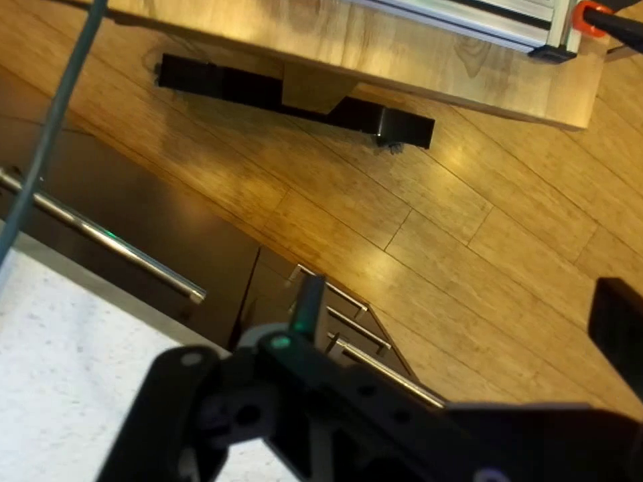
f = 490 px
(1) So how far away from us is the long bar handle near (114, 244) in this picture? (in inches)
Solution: 16.5 in
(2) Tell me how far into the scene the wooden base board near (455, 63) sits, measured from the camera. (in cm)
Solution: 51.9 cm
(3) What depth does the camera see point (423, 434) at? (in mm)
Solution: 78 mm
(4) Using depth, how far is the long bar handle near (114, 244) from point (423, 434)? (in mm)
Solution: 389 mm
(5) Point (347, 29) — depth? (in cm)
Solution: 50.8 cm
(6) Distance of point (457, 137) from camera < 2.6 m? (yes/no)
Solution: Yes
